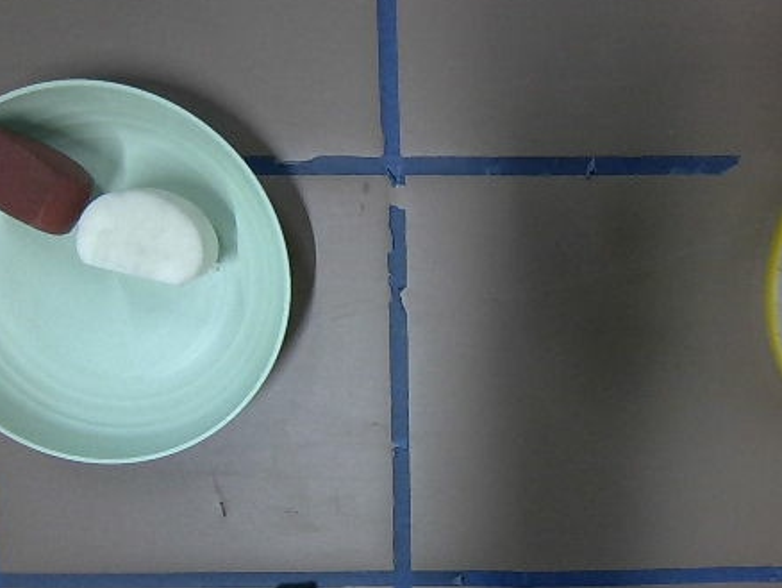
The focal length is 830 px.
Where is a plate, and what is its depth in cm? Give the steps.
Pixel: (95, 365)
Edges: (108, 83), (108, 461)
Size in pixels = 461 - 83 = 378 px
Physical size ≈ 20.0 cm
Distance = focal length * physical size / size in pixels = 830 * 20.0 / 378 = 43.9 cm
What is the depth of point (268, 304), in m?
0.44
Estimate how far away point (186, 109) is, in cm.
41.1
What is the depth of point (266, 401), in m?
0.47
